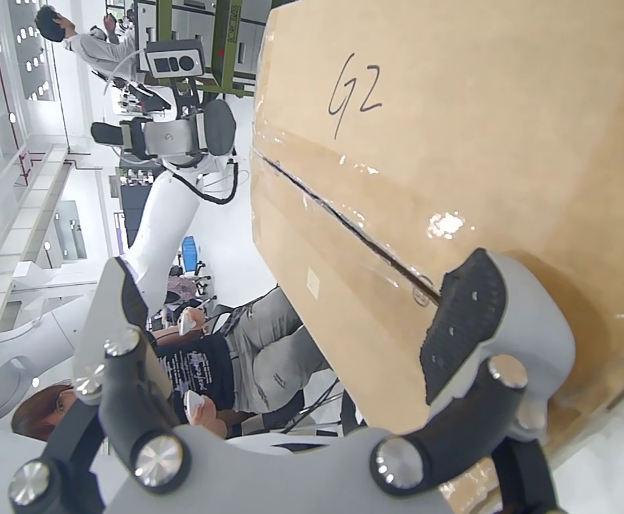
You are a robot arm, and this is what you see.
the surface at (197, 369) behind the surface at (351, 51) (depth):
882 mm
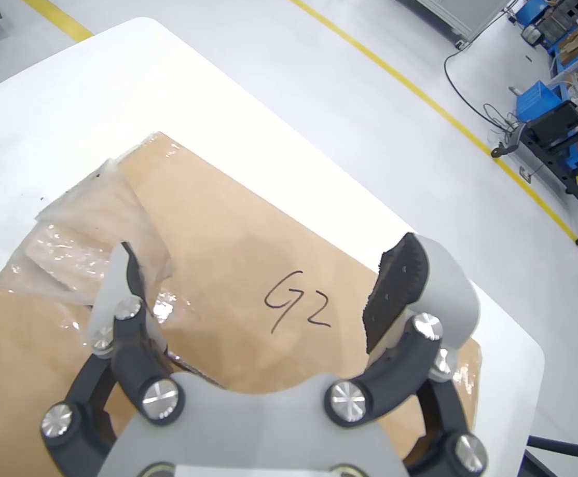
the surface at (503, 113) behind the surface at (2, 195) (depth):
1996 mm
